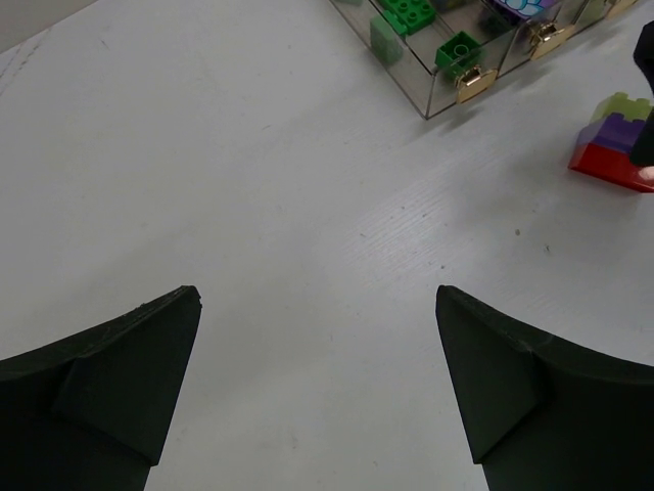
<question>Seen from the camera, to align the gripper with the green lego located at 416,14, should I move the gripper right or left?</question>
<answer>right</answer>
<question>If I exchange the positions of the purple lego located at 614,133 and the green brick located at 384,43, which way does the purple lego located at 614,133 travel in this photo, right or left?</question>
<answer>left</answer>
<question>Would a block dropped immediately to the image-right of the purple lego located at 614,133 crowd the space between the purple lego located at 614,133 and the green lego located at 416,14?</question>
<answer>no</answer>
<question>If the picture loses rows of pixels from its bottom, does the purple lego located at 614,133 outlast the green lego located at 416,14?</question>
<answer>no</answer>
